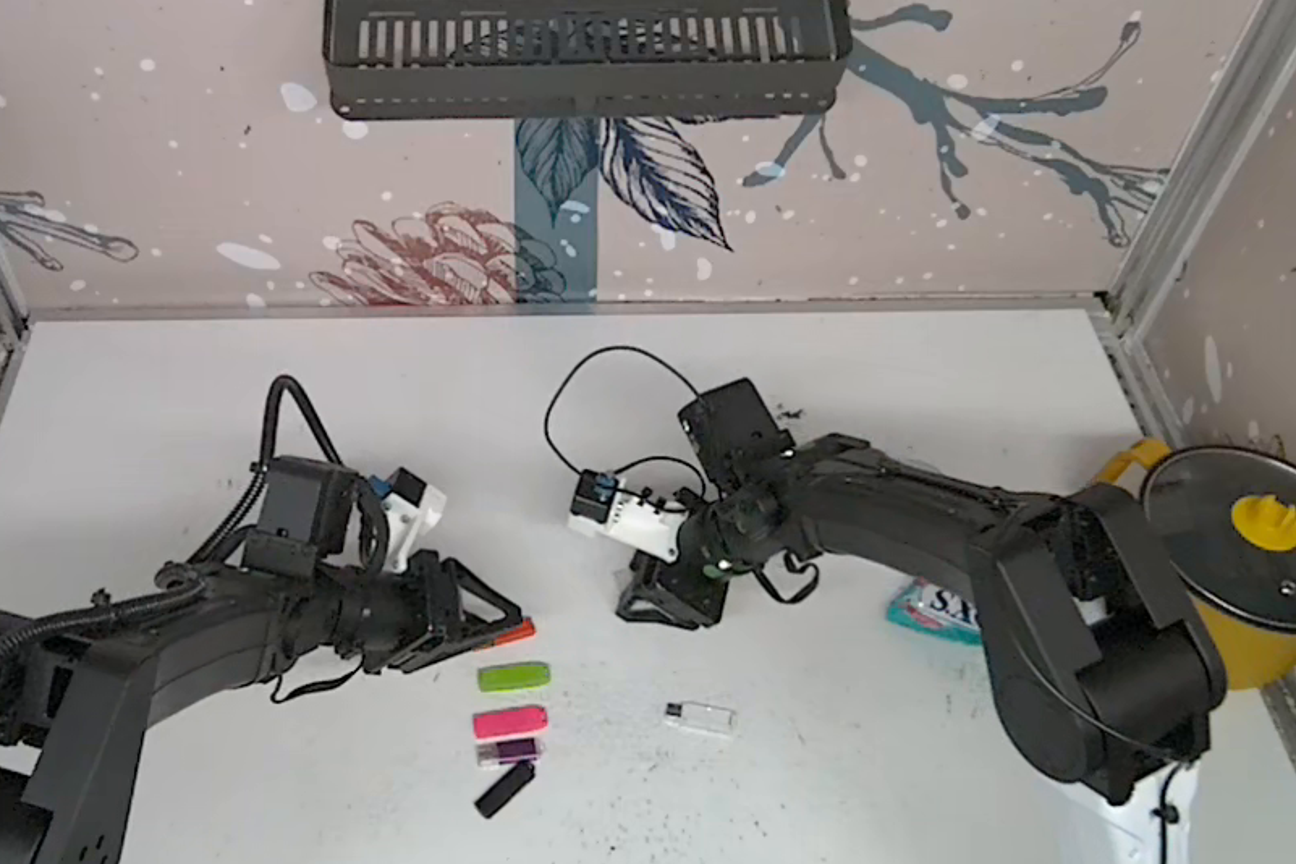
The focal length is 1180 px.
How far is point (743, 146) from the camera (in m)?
1.140
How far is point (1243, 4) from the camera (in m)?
1.012
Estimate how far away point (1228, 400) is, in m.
1.112
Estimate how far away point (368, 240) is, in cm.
121.8
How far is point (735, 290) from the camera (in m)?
1.257
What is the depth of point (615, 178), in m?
1.167
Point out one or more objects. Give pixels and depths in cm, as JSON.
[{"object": "pink usb drive", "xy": [487, 724], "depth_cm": 93.9}, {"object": "black usb drive", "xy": [500, 793], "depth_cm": 90.0}, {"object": "black wire basket", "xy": [413, 29], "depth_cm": 96.0}]
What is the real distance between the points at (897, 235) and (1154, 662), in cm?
72.0
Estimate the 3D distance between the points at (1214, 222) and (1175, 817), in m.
0.764
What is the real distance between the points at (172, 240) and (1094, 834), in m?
0.975
